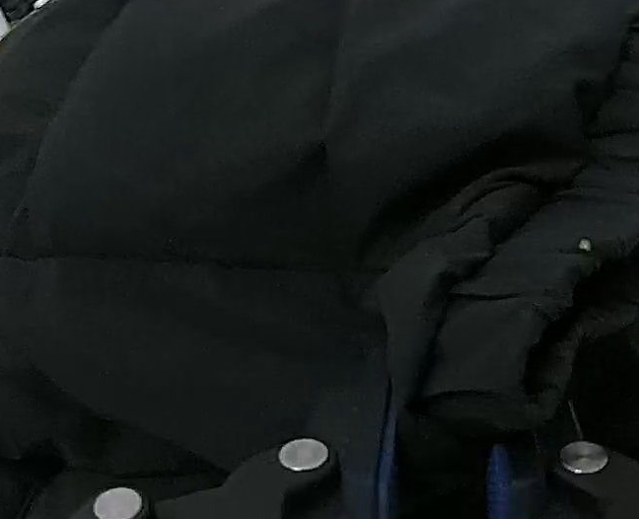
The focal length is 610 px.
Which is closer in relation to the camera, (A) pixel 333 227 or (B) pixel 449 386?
(B) pixel 449 386

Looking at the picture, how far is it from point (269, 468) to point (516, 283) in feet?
0.15

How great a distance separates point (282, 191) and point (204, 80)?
1.85 inches

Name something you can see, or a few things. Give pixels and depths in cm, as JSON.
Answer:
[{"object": "jacket", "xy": [288, 166], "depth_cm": 13.9}]

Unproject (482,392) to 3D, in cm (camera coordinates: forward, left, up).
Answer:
(8.3, -2.3, -1.9)

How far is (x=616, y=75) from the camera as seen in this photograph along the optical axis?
0.11 m

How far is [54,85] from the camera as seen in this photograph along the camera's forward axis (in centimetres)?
19.4

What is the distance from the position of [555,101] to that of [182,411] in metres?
0.11

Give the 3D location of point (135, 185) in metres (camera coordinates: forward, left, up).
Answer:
(0.162, 0.051, 0.019)

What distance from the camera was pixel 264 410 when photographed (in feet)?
0.46

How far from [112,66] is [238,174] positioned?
2.81 inches

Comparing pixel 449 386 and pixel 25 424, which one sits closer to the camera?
pixel 449 386

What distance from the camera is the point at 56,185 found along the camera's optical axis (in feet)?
0.57

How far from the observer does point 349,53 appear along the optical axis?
14.4 centimetres

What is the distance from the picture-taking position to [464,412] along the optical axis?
8.4cm

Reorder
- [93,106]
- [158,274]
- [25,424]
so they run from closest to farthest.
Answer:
[158,274], [93,106], [25,424]

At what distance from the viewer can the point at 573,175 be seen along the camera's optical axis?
104 mm

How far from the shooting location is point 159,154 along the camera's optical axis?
16.1cm
